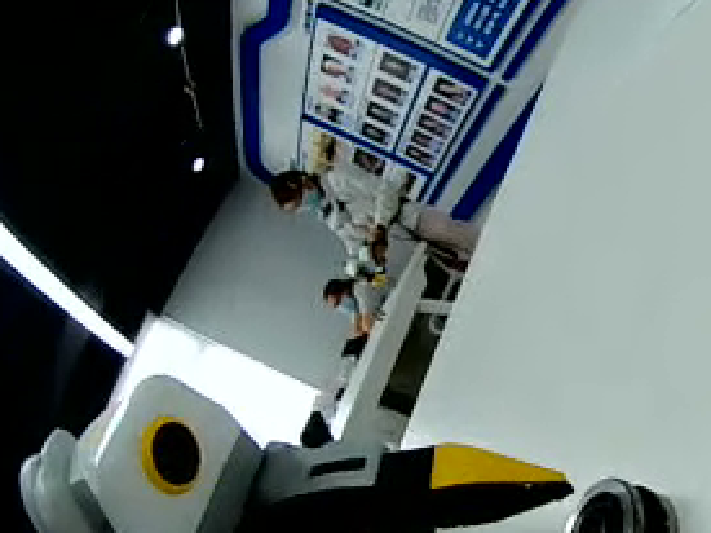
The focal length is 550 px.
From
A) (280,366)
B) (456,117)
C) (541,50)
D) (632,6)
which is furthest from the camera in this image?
(280,366)

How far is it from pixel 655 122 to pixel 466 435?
26.7 centimetres

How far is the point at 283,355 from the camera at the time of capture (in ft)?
13.807

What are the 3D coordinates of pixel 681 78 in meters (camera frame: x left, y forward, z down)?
(-0.199, 0.293, -0.129)

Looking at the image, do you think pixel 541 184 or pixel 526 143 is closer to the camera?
pixel 541 184

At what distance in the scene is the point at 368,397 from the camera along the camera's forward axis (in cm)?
200.7

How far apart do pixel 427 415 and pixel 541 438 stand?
32.2 centimetres

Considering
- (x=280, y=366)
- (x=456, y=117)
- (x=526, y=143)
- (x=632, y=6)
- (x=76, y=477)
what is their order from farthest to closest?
(x=280, y=366), (x=456, y=117), (x=526, y=143), (x=632, y=6), (x=76, y=477)

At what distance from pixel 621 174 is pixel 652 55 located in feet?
0.455

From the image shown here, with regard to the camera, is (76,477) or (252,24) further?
(252,24)

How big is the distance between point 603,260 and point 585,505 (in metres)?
0.173

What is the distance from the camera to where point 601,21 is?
0.688 meters

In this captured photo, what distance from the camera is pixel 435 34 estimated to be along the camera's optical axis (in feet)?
8.707

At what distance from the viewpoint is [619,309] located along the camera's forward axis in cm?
24.2

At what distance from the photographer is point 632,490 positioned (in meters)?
0.138

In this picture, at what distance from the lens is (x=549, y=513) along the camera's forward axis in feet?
0.708

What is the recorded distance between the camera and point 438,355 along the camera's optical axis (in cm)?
67.3

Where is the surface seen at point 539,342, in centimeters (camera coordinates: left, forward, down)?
(-11.8, 33.7, 4.9)

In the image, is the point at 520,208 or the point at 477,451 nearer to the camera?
the point at 477,451

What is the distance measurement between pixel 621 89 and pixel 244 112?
152.30 inches

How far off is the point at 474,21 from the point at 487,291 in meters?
2.311

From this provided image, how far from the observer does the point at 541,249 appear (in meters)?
0.429

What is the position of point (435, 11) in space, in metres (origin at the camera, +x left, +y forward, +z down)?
(-0.322, 2.524, -1.279)
